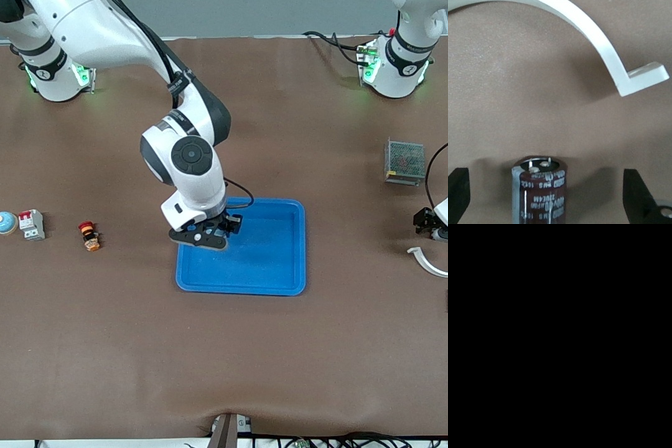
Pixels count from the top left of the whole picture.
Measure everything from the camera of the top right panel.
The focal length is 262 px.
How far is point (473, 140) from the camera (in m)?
0.16
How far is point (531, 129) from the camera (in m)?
0.16
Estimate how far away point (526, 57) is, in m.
0.15
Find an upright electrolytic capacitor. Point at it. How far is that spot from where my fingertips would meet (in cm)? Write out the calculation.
Where the fingertips would meet: pixel (546, 183), depth: about 16.4 cm
Upright electrolytic capacitor: pixel (540, 200), depth: about 13.0 cm
Ahead = object depth - fingertip depth = 13.0 - 16.4 = -3.4 cm
Right of the fingertips: about -0.1 cm
Down from the fingertips: about -0.4 cm
Distance = sqrt(ahead^2 + right^2 + down^2) = sqrt((-3.4)^2 + (-0.1)^2 + (-0.4)^2) = 3.4 cm
